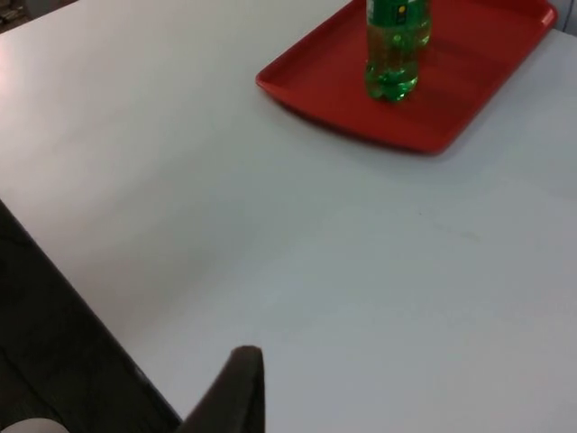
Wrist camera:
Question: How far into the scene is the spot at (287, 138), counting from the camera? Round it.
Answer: About 63 centimeters.

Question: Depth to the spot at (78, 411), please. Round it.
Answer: About 118 centimeters.

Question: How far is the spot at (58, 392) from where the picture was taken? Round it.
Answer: About 122 centimeters.

